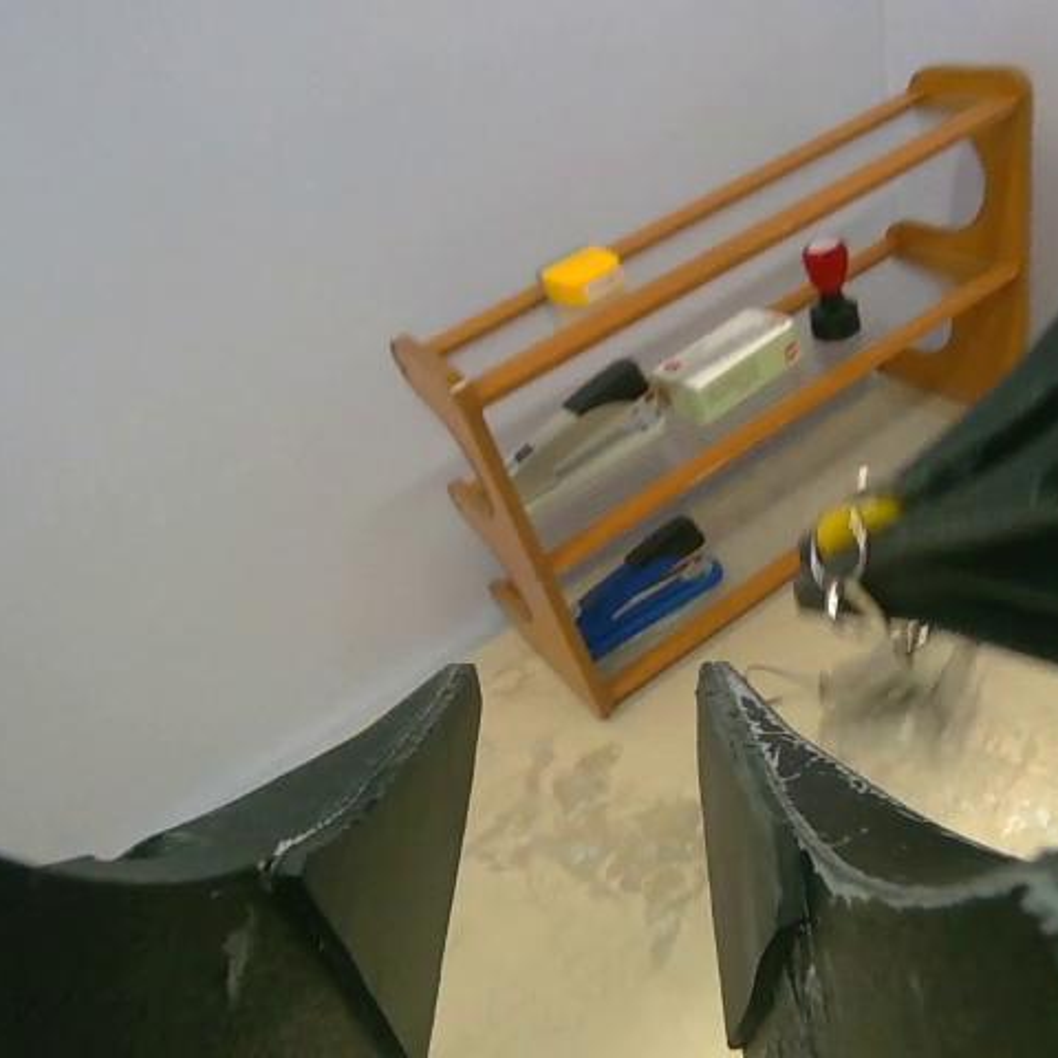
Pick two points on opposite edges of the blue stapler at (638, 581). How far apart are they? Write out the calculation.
True span ≈ 6.1 cm
Edge pixels: (624, 559), (662, 619)
Span in pixels = sqrt((662 - 624)^2 + (619 - 559)^2) = 71 px
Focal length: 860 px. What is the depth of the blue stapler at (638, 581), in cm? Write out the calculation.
Distance from the camera = focal length * true span / span in pixels = 860 * 6.1 / 71 = 73.9 cm
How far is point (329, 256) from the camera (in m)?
0.610
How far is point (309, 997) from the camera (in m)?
0.065
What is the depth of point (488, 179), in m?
0.647
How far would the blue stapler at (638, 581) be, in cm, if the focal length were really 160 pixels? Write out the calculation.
Distance from the camera = focal length * true span / span in pixels = 160 * 6.1 / 71 = 13.7 cm
